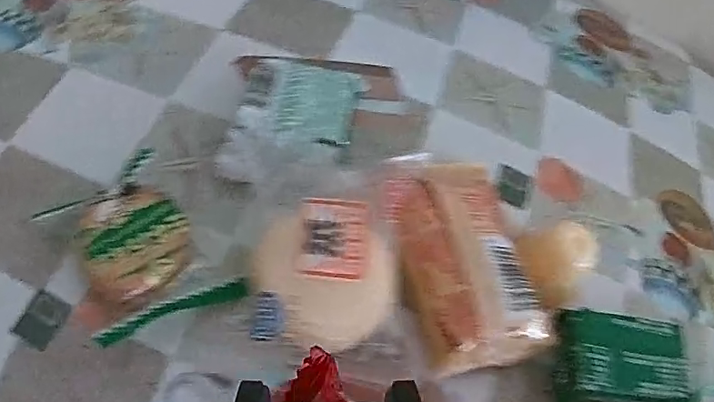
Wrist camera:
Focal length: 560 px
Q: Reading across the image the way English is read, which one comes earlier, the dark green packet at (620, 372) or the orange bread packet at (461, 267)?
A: the orange bread packet
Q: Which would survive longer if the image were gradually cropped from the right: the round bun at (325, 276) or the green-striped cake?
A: the green-striped cake
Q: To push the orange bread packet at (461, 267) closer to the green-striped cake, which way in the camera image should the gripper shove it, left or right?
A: left
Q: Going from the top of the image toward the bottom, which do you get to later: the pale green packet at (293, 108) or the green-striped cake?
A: the green-striped cake
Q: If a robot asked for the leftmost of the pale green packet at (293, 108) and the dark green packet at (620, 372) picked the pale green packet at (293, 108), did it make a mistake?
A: no
